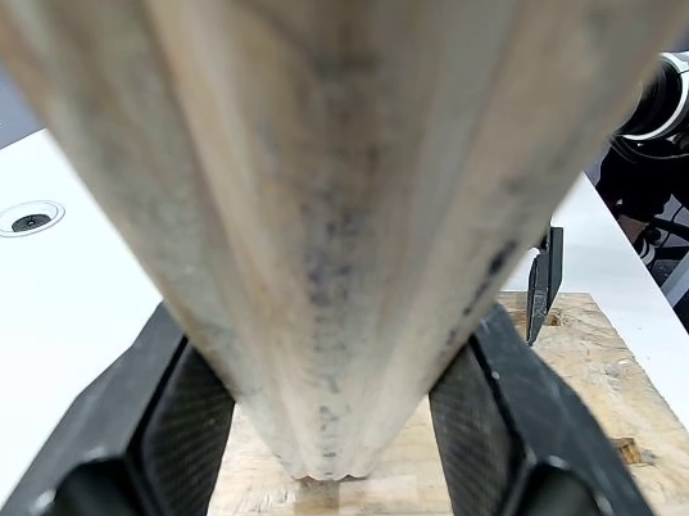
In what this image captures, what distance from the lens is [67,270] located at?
28.9cm

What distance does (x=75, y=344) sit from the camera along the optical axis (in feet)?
0.792

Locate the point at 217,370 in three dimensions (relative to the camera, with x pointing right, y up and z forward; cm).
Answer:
(-2.2, -2.0, 6.8)

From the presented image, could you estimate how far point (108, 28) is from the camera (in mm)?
36

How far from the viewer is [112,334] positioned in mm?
250

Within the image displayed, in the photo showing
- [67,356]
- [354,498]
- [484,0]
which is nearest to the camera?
[484,0]

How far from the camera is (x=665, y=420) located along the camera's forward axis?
0.203 metres

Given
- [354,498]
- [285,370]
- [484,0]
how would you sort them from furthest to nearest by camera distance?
[354,498] → [285,370] → [484,0]

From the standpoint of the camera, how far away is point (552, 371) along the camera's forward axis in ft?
0.199

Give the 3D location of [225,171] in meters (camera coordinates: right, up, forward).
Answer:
(-0.014, 0.010, 0.045)

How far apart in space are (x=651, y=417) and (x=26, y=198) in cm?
49.1

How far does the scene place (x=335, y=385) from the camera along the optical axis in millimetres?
67

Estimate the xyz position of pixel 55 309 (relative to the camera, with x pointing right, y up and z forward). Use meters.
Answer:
(-0.193, -0.035, 0.260)

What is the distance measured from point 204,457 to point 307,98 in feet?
0.197

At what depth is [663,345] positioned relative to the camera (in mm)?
275

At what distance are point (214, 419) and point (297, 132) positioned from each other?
2.08 inches

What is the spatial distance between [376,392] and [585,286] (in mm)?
308

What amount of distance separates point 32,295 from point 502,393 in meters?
0.317

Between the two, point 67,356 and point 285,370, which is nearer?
point 285,370

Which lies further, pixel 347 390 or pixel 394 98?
pixel 347 390

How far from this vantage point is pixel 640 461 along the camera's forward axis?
18.5 cm

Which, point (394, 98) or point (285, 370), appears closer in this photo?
point (394, 98)
